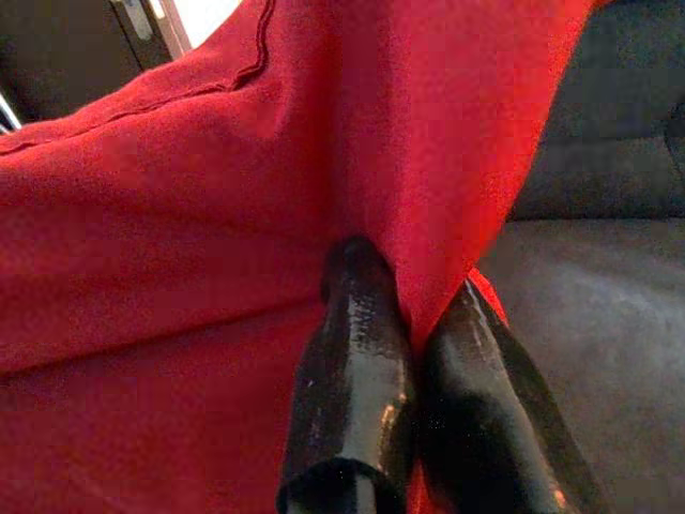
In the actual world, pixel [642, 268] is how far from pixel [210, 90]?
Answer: Between pixel [642, 268] and pixel [210, 90], the distance is 0.578 metres.
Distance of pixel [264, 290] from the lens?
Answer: The depth at pixel [264, 290] is 0.104 metres.
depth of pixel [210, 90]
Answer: Pixel [210, 90] sits 0.099 metres from the camera.
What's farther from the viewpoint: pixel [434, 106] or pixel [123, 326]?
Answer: Of pixel [434, 106] and pixel [123, 326], the one with the larger depth is pixel [123, 326].
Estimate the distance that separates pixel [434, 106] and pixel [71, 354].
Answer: The Euclidean distance from pixel [434, 106] to pixel [71, 354] measures 0.102 metres.
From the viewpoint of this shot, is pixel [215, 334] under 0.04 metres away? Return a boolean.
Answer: False
